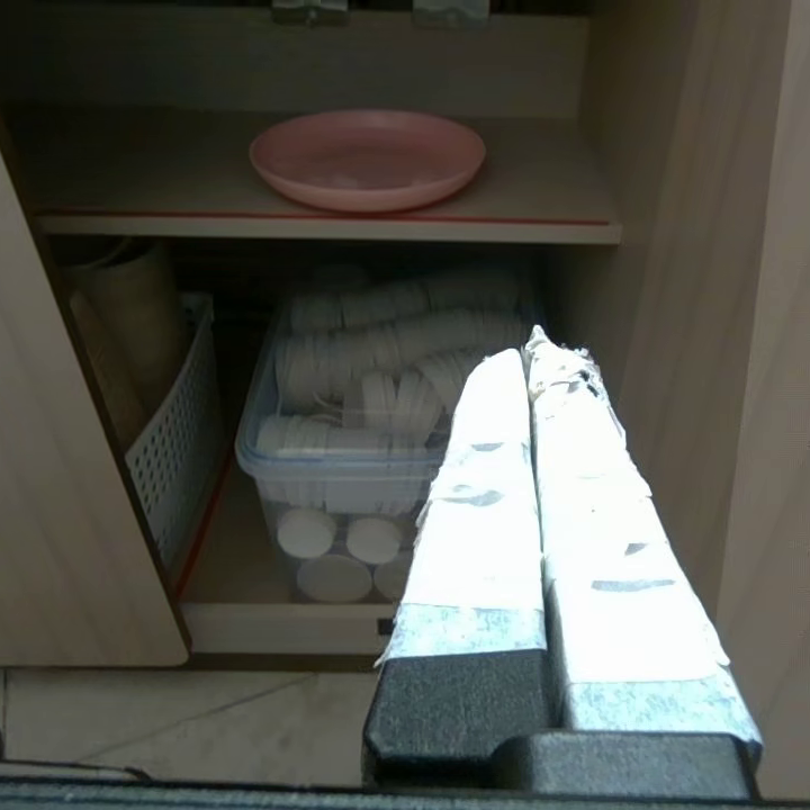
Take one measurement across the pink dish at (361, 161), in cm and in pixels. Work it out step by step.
True size ≈ 19.4 cm
Endpoints: (251, 161), (483, 161)
Size in pixels = 483 - 251 = 232 px
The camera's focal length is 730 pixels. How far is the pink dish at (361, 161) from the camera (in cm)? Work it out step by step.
Depth = focal length × true size / size in pixels = 730 × 19.4 / 232 = 61.0 cm
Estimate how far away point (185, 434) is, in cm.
80.8
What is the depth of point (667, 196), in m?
0.442
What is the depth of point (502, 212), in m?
0.587
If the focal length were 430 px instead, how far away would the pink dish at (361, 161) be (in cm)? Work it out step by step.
Depth = focal length × true size / size in pixels = 430 × 19.4 / 232 = 36.0 cm
